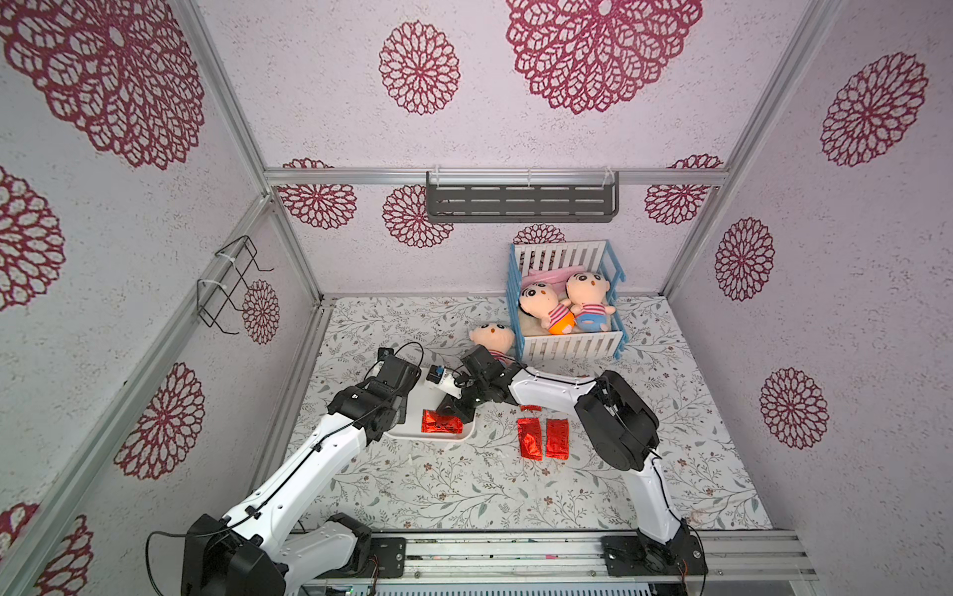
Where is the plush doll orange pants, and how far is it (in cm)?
(538, 300), 104.1 cm
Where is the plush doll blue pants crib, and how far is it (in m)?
(589, 290), 1.027 m
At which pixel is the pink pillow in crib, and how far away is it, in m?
(556, 277), 1.136 m
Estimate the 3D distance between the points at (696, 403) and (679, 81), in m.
0.776
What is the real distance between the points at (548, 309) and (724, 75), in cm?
64.0
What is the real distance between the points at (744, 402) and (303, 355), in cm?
122.4
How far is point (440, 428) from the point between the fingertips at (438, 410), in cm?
4.4
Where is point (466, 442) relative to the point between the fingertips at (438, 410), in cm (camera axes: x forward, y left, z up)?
-1.2, -7.1, -7.6
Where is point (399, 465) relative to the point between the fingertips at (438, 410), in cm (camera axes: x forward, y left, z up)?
-4.1, 8.8, -12.1
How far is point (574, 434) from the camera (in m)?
0.934
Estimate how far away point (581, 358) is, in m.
1.075
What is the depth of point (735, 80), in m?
0.810
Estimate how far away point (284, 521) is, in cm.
43.0
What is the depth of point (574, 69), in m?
0.789
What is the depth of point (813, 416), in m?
0.745
